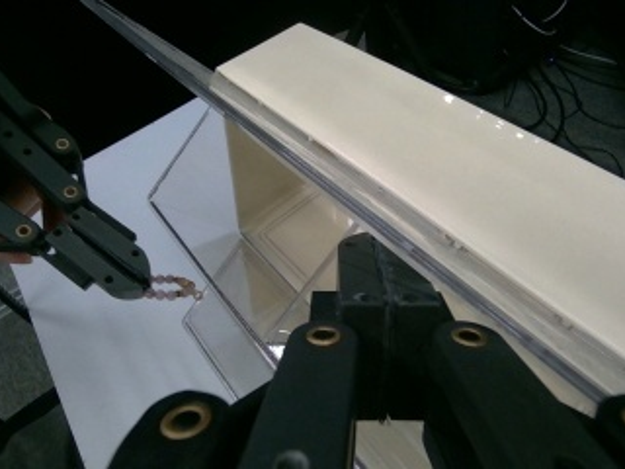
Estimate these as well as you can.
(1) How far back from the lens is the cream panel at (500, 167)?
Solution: The depth is 17 cm.
